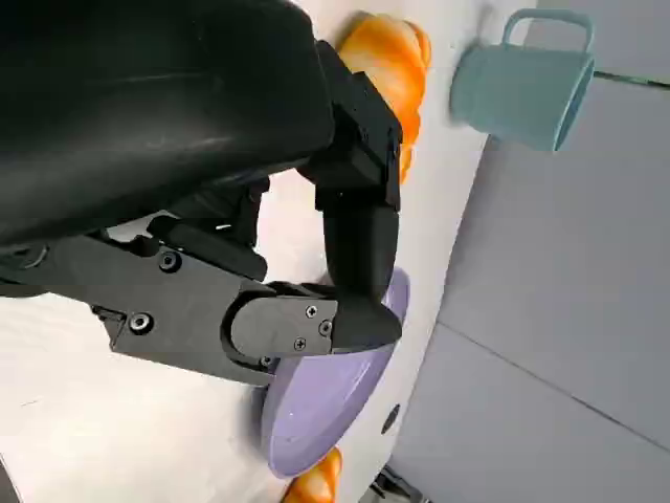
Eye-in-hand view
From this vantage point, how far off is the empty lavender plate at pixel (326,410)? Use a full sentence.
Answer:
The distance from the camera to the empty lavender plate at pixel (326,410) is 37.4 centimeters.
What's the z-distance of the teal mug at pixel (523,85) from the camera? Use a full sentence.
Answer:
The teal mug at pixel (523,85) has a depth from the camera of 28.2 centimeters.
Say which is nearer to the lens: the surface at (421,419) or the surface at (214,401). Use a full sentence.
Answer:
When the surface at (421,419) and the surface at (214,401) are compared by distance to the camera, the closer is the surface at (214,401).
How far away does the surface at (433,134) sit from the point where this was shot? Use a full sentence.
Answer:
The surface at (433,134) is at a depth of 34.5 centimeters.
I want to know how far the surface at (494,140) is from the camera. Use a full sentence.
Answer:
The distance from the camera to the surface at (494,140) is 48.5 centimeters.
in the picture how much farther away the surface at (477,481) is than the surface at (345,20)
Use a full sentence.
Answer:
The front-to-back separation from the surface at (345,20) back to the surface at (477,481) is 42.0 centimeters.
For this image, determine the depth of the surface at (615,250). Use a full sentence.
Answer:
The z-distance from the camera to the surface at (615,250) is 43.3 centimeters.
